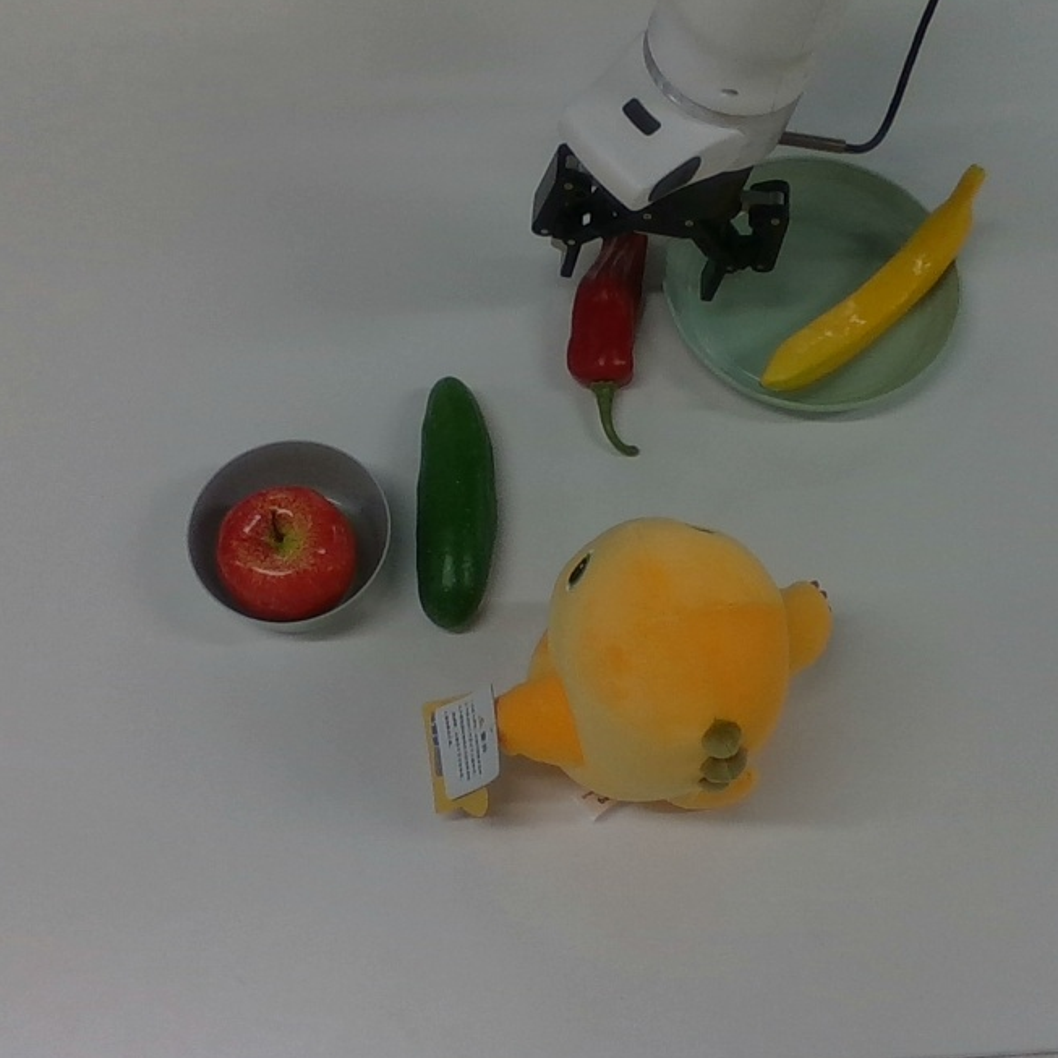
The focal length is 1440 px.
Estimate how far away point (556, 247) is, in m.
0.90
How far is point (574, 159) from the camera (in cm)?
83.4
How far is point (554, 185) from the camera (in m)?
0.84
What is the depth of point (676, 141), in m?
0.72
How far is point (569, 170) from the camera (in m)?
0.83
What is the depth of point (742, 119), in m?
0.73
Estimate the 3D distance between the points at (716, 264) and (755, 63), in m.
0.22
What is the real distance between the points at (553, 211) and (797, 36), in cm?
22.0
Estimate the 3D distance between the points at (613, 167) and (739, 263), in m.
0.19
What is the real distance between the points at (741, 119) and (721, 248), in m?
0.15
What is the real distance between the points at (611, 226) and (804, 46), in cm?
20.0
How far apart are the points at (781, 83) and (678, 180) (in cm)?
7.1
